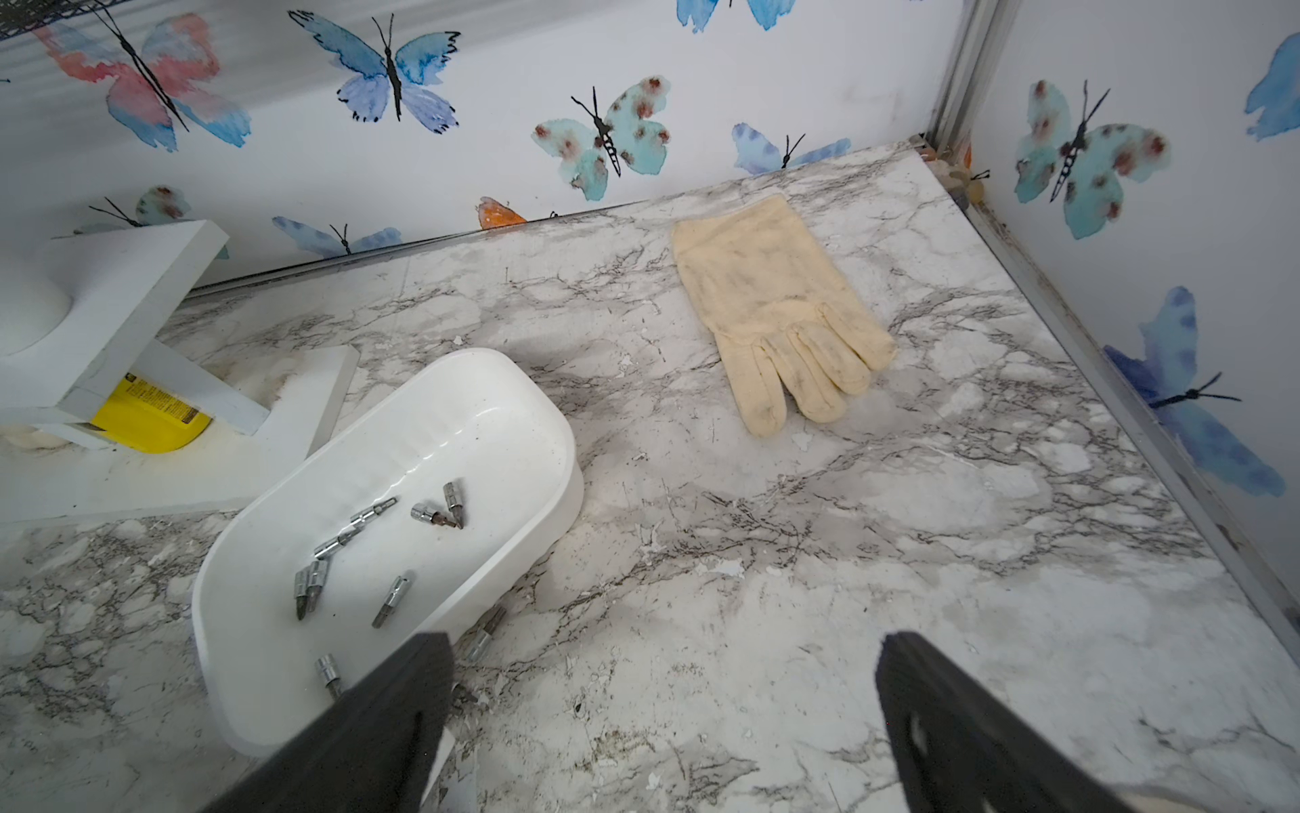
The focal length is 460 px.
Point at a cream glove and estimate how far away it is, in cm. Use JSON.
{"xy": [778, 306], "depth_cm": 39.9}
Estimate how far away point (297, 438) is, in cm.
40.4
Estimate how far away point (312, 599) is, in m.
0.336
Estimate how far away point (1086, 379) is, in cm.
33.9
